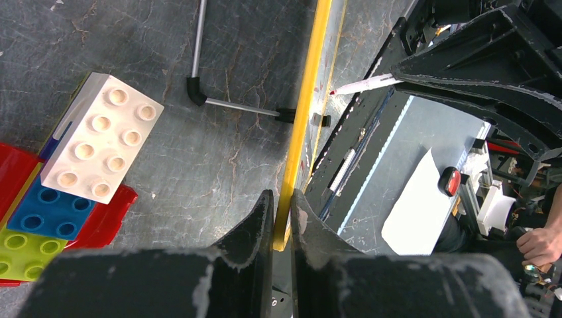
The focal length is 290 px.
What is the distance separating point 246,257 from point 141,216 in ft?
0.703

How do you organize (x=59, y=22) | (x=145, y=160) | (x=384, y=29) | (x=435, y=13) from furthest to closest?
1. (x=435, y=13)
2. (x=384, y=29)
3. (x=145, y=160)
4. (x=59, y=22)

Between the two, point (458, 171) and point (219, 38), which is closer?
point (219, 38)

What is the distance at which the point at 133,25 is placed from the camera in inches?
8.28

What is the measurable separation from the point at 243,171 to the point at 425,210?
1.713 feet

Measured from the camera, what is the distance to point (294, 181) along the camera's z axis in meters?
0.131

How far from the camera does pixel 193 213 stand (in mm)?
280

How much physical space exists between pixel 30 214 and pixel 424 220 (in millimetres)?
706

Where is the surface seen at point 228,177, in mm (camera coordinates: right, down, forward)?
(-59, 19, 296)

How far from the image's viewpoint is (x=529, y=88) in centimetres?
17.3

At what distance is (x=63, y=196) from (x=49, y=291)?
0.521 feet

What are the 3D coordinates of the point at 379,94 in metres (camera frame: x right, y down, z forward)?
(0.143, -0.099, 0.435)

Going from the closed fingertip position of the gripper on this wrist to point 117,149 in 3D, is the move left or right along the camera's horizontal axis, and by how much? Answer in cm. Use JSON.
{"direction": "left", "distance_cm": 8.9}

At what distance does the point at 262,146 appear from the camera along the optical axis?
1.034 feet

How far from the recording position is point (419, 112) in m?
0.534

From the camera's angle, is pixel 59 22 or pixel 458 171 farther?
pixel 458 171

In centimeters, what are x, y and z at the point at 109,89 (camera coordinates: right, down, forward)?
(-8.9, -3.6, 14.5)

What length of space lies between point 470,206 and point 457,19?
2.021 ft

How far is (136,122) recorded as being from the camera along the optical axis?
6.18 inches

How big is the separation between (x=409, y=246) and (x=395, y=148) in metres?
0.272

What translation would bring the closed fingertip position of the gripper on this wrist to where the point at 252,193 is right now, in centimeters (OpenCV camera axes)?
(-3.5, 1.9, 17.3)

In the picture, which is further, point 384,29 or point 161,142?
point 384,29

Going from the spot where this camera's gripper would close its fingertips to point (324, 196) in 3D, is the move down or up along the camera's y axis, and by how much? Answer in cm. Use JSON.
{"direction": "down", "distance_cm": 3.4}

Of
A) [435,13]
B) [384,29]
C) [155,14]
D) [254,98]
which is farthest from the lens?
[435,13]

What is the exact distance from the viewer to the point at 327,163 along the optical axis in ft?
1.297

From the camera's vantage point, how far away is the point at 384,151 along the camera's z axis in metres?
0.482

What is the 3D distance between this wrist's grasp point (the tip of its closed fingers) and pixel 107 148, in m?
0.096
